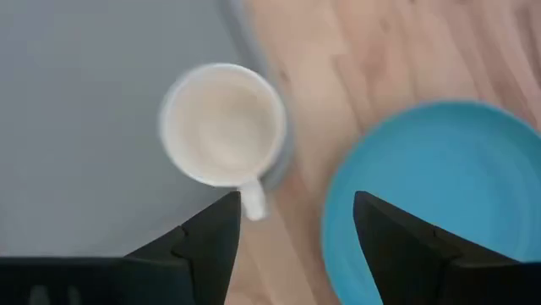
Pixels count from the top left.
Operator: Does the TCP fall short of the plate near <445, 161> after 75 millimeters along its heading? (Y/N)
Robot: Y
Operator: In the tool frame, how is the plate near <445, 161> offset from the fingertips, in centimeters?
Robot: Right 18.1 centimeters; down 5.7 centimeters; forward 18.2 centimeters
